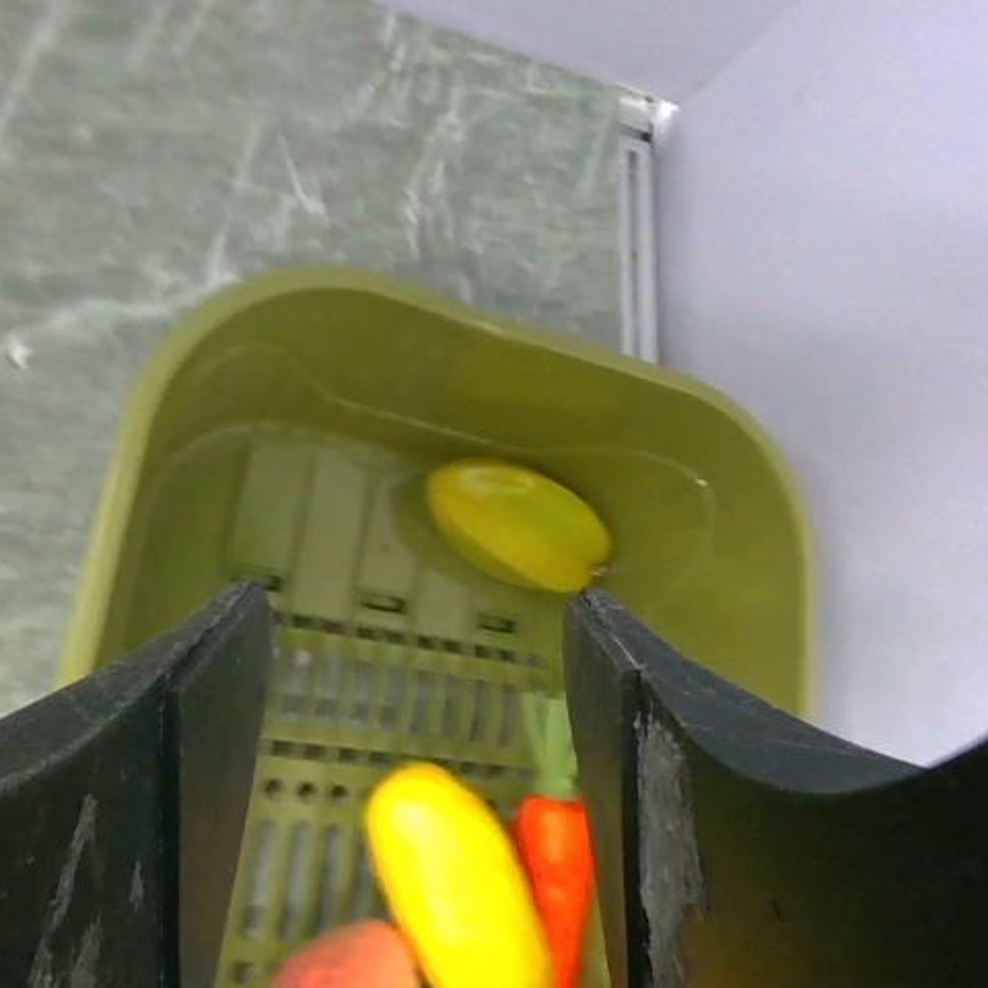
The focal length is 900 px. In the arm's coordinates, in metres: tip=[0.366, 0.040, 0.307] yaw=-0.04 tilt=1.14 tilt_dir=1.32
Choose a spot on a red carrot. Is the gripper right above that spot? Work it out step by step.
Red carrot: pixel (552, 838)
Spot straight below the gripper: (174, 657)
Error right in the picture ≈ 0.169 m
Error up in the picture ≈ -0.082 m
Picture right, in the arm's axes = (cos(yaw), sin(yaw)) = (cos(-0.04), sin(-0.04)) = (0.999, -0.040)
Picture up, in the arm's axes = (-sin(yaw), cos(yaw)) = (0.040, 0.999)
Move = error right × picture right + error up × picture up = 0.169 × (0.999, -0.040) + (-0.082) × (0.040, 0.999) = (0.166, -0.089) m
Target = tip + move = (0.366, 0.040) + (0.166, -0.089) = (0.532, -0.049) m
Length of the move = √(0.166² + (-0.089)²) = 0.188 m
Lined up (within 0.02 m)? 0.188 ≥ 0.02, so no
